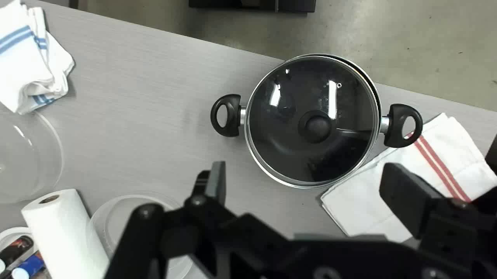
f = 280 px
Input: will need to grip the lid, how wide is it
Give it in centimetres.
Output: 24.5 cm
